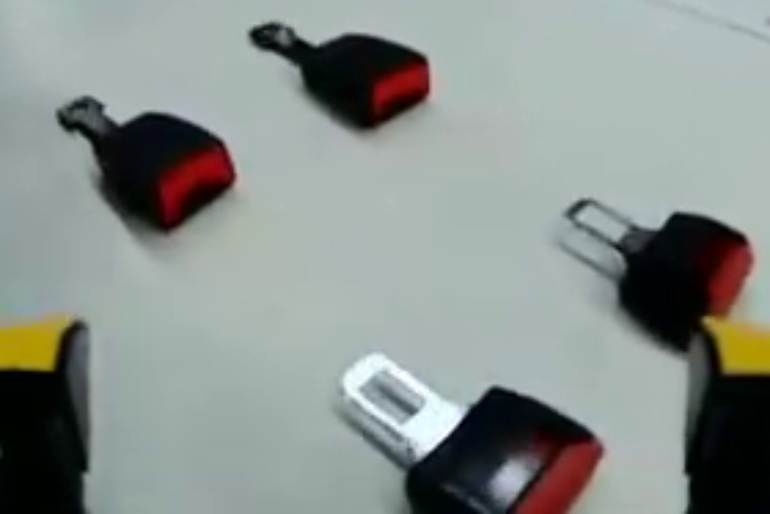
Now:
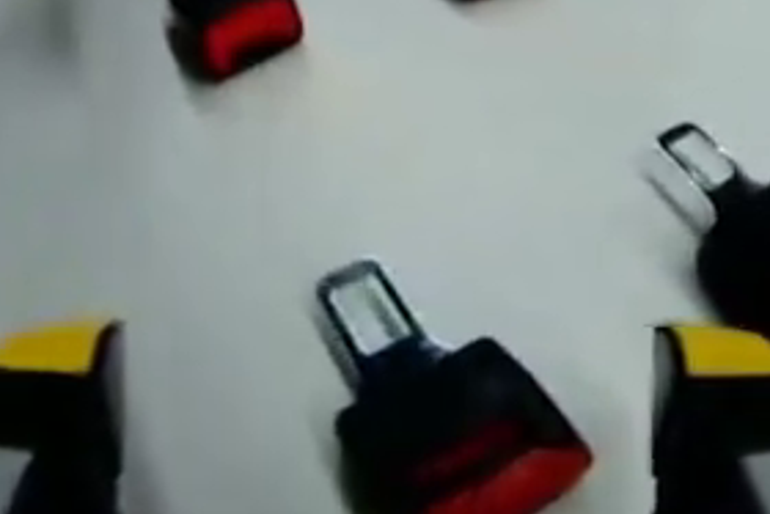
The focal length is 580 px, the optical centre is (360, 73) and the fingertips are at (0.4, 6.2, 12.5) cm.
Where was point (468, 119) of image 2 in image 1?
[402, 229]
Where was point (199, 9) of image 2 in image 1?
[131, 163]
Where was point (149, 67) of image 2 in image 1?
[92, 219]
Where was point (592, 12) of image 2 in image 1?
[476, 123]
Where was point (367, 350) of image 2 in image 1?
[399, 424]
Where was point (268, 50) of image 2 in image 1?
[208, 196]
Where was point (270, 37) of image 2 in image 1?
[210, 183]
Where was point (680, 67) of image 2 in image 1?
[561, 154]
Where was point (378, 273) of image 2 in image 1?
[384, 362]
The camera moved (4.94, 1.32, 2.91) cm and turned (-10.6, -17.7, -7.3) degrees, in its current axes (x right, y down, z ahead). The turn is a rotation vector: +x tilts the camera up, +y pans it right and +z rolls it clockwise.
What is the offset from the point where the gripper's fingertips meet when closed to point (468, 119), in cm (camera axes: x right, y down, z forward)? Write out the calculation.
In image 1: (402, 229)
Lens distortion: small
Without the rotation = (402, 229) rotated by (10.6, 17.7, 7.3) degrees = (573, 140)
Disparity in x = 573 − 468 = 105 px
Pixels from centre = 573 − 360 = 213 px
Depth = (focal length × move right − pixels from centre × move ahead) ÷ disparity = (580 × 4.94 − 213 × 2.91) ÷ 105 = (2865.2 − 619.83) ÷ 105 = 2245.37 ÷ 105 = 21.4 cm
Right of the camera = (x − centre x) × depth ÷ focal length = (468 − 360) × 21.4 ÷ 580 = 4.0 cm
Down from the camera = (y − centre y) × depth ÷ focal length = (119 − 73) × 21.4 ÷ 580 = 1.7 cm
From the fingertips = (right, down, depth) − fingertips = (4.0, 1.7, 21.4) − (0.4, 6.2, 12.5) = (3.6, -4.5, 8.9) cm
Would closing now pinch that exact spot? no
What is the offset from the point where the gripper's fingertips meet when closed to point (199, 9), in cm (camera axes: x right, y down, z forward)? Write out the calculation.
In image 1: (131, 163)
Lens distortion: significant, but it mostly cancels in the depth
Without the rotation = (131, 163) rotated by (10.6, 17.7, 7.3) degrees = (320, 35)
Disparity in x = 320 − 199 = 121 px
Pixels from centre = 320 − 360 = -40 px
Depth = (focal length × move right − pixels from centre × move ahead) ÷ disparity = (580 × 4.94 − (-40) × 2.91) ÷ 121 = (2865.2 − (-116.4)) ÷ 121 = 2981.6 ÷ 121 = 24.6 cm
Right of the camera ≈ -7.1 cm
Down from the camera ≈ -2.8 cm
From the fingertips = (right, down, depth) − fingertips = (-7.1, -2.8, 24.6) − (0.4, 6.2, 12.5) = (-7.5, -9.0, 12.1) cm
Would closing now pinch that exact spot? no
